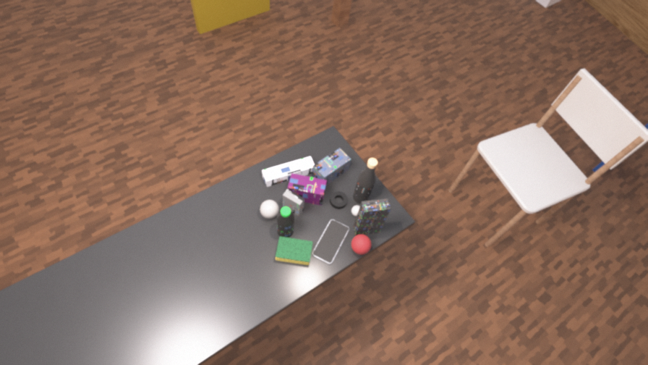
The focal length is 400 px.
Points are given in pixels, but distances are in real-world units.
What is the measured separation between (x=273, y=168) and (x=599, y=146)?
153.9 cm

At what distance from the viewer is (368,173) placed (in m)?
1.332

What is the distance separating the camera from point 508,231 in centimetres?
235.8

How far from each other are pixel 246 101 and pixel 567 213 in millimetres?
2135

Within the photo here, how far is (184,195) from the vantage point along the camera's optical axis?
2.298 m

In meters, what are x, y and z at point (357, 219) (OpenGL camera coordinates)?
(0.112, -0.125, -1.353)

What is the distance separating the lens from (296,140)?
256.7 cm

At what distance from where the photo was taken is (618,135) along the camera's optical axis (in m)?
1.798

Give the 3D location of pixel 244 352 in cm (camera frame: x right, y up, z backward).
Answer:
(-37.2, -79.7, -190.1)

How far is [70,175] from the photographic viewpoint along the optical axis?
2.300m

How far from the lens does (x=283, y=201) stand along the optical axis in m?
1.412

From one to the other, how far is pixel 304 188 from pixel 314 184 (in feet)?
0.131

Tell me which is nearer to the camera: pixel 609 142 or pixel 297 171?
pixel 297 171

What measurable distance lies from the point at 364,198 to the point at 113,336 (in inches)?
35.20

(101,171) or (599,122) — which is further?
(101,171)

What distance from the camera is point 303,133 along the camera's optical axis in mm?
2598
